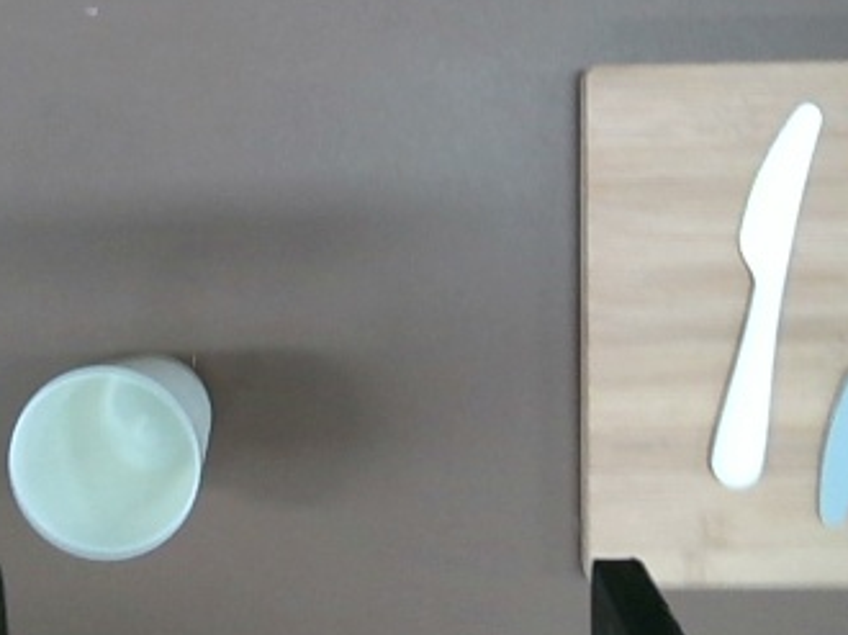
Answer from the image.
How wide must the gripper open to fit around the cup at [109, 443]? (in m) Roughly is fine. Reply in plain English.
=> The cup at [109, 443]: about 0.08 meters.
camera to the white knife at [782, 178] distance pls
(in m) Roughly is fine. Reply in plain English.
=> It's about 0.44 meters away.
